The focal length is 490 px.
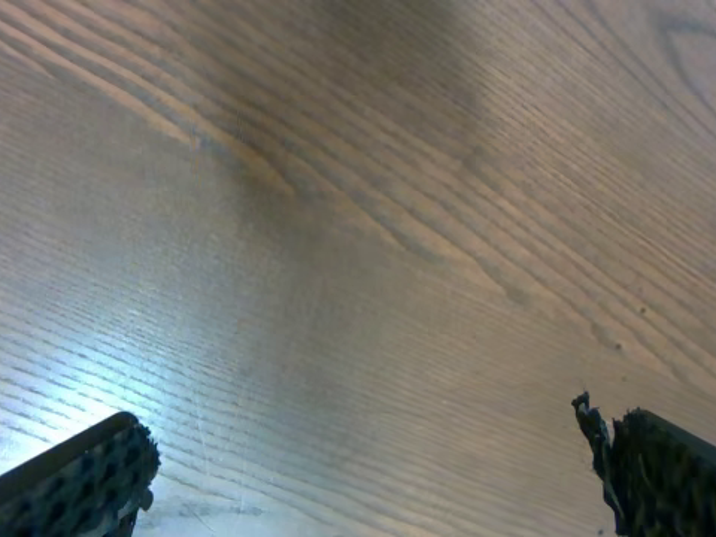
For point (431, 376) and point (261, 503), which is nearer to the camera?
point (261, 503)

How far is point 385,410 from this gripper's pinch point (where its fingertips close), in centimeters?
22.4

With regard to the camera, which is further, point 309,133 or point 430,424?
point 430,424

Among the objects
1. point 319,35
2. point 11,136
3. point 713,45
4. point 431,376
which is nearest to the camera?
point 11,136

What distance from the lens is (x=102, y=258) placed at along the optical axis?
10.36 inches

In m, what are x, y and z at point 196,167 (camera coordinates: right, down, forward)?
(-0.089, -0.056, 0.274)

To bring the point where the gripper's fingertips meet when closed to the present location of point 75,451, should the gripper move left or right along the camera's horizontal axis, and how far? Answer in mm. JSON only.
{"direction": "left", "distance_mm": 47}

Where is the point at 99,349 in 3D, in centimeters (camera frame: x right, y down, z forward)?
(-13.8, 4.3, 26.5)

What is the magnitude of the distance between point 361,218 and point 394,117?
0.068 m

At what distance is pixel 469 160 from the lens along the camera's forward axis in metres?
0.320

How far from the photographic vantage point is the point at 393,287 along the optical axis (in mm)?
309

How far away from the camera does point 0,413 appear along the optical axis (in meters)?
0.254

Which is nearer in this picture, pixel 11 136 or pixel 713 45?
pixel 11 136

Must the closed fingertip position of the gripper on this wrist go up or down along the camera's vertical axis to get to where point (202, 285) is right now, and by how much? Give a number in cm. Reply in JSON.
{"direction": "up", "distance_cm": 2.4}

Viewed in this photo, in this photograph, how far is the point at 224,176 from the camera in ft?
0.914

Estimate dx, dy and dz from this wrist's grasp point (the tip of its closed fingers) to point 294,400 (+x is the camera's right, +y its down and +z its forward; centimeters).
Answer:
(-4.2, 4.6, 20.0)

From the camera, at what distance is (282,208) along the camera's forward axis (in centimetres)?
28.8

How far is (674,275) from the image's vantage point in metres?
0.375

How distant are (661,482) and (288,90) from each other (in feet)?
0.880

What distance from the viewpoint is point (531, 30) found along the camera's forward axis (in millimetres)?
329

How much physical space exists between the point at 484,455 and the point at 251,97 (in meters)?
0.278

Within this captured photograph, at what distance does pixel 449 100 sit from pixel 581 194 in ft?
0.399

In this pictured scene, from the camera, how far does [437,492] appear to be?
1.064 ft

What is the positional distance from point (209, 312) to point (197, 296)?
11 millimetres

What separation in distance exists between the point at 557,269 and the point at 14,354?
0.334m

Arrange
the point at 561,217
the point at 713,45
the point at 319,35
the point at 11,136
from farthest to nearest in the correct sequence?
the point at 713,45 > the point at 561,217 > the point at 319,35 > the point at 11,136

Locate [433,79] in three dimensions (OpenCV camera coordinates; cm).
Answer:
(4.9, -12.2, 31.1)
